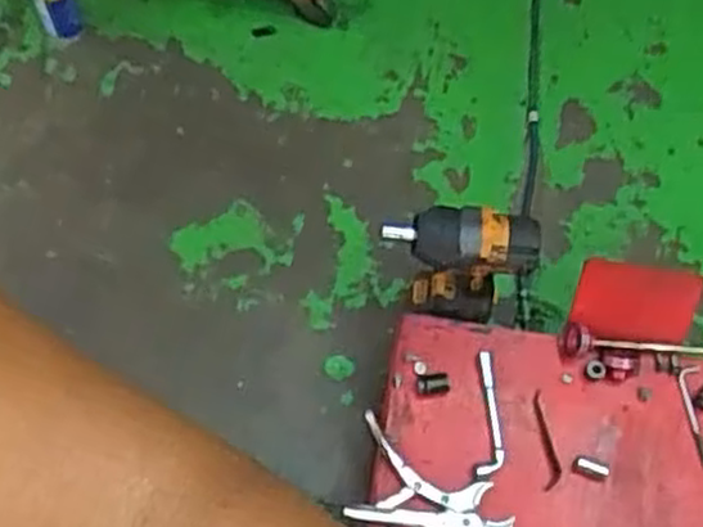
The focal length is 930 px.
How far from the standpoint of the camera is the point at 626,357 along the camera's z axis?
46.52 inches

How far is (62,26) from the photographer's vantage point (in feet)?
4.994

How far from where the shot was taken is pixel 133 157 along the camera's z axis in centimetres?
150.4

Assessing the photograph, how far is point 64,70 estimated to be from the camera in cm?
153.5

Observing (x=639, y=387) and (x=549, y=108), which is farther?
(x=549, y=108)

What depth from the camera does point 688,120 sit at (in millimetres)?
1504

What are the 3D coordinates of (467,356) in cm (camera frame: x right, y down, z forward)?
(14.9, 12.0, 118.6)

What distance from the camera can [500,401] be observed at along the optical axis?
1162 mm

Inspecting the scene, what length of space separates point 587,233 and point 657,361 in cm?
30.2

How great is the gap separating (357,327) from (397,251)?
13.2cm

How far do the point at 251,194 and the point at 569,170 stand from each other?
50.7 cm

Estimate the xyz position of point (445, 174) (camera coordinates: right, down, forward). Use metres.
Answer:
(0.149, -0.142, 1.468)

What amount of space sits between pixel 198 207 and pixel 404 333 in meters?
0.422

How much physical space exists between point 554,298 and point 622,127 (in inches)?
13.27

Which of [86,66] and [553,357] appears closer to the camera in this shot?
[553,357]

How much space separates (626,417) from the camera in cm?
116.3

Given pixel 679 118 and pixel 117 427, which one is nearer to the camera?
pixel 117 427

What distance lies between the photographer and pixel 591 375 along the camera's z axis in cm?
117.7

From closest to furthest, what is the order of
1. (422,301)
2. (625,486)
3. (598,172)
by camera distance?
1. (625,486)
2. (422,301)
3. (598,172)

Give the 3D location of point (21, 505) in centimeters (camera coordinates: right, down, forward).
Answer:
(-6.8, 5.0, 19.3)

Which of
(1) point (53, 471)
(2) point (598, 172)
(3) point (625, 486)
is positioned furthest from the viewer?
(2) point (598, 172)

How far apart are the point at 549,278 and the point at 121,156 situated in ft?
2.309

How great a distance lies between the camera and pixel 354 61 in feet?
5.157
